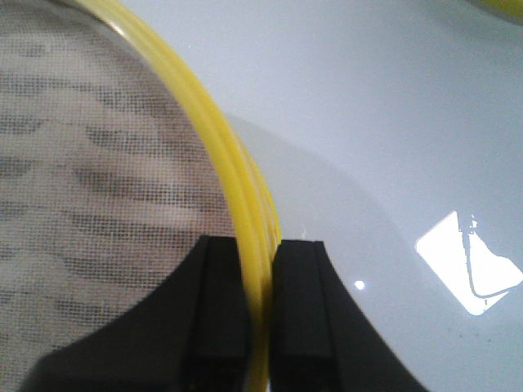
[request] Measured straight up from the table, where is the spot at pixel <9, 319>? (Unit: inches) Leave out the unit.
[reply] 3.5
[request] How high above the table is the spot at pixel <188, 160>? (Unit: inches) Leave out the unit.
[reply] 3.5
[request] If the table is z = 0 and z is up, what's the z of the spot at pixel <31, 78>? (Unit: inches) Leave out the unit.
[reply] 3.6
